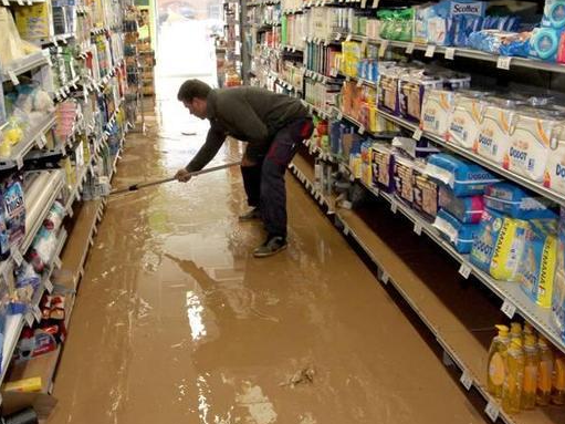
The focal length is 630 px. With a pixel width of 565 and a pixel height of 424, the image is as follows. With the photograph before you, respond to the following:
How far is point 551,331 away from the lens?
8.48ft

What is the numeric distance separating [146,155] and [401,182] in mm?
5198

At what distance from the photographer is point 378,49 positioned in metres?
4.73

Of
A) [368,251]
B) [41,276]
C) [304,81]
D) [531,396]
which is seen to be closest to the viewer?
[531,396]

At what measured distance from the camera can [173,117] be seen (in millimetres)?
11525

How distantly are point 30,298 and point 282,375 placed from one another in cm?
137

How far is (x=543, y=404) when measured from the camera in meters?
2.80

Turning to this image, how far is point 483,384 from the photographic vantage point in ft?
9.58

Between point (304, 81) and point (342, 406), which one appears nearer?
point (342, 406)

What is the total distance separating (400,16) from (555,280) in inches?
85.1

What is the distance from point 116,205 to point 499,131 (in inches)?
167

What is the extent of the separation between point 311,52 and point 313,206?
1548 millimetres

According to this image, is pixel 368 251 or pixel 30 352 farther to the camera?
pixel 368 251

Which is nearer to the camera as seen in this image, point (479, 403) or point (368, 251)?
point (479, 403)

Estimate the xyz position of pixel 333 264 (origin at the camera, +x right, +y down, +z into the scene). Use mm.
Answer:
(382, 392, 4815)

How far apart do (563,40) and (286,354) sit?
2.11 metres

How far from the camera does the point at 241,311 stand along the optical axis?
160 inches

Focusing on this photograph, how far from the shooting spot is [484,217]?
3.17m

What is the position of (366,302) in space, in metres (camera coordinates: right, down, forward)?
(0.55, 0.59, 4.18)

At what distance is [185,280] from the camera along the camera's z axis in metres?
4.54

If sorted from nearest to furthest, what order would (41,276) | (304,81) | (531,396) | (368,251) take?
(531,396)
(41,276)
(368,251)
(304,81)

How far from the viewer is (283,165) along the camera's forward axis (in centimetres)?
505

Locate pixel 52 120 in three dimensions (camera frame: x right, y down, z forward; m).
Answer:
(-1.46, -0.58, 3.92)
